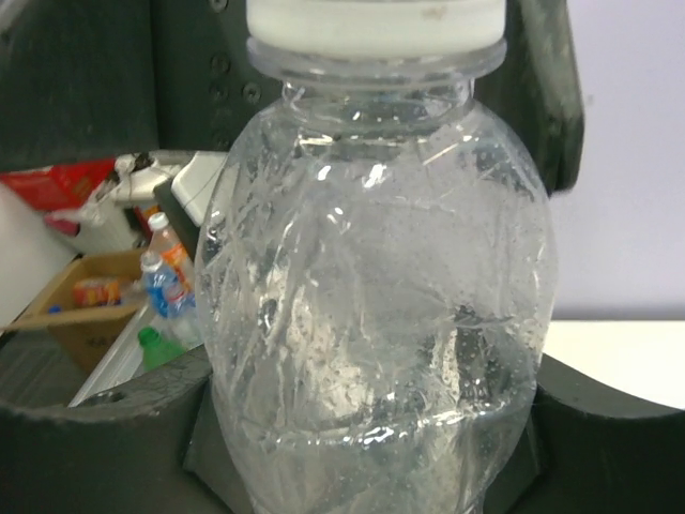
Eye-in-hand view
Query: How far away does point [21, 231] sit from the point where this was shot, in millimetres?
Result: Roughly 2415 millimetres.
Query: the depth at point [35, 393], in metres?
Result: Roughly 2.006 metres.
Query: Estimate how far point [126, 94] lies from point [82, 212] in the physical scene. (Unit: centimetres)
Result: Roughly 262.8 centimetres.
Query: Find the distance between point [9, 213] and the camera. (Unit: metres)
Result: Roughly 2.357 metres.
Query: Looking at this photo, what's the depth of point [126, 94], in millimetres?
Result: Roughly 131 millimetres.
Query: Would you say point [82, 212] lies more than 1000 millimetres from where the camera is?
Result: Yes.
